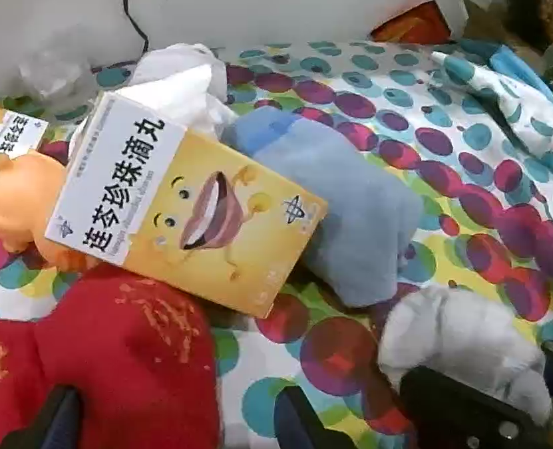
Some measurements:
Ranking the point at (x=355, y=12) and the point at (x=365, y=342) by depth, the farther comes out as the point at (x=355, y=12).
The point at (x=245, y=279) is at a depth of 14.7 cm.
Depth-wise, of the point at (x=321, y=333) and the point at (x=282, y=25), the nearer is the point at (x=321, y=333).
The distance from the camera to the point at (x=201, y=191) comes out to 13.2 cm.
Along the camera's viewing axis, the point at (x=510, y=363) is 11.9 cm out.
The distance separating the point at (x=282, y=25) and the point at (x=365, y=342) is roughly 26.8 cm.
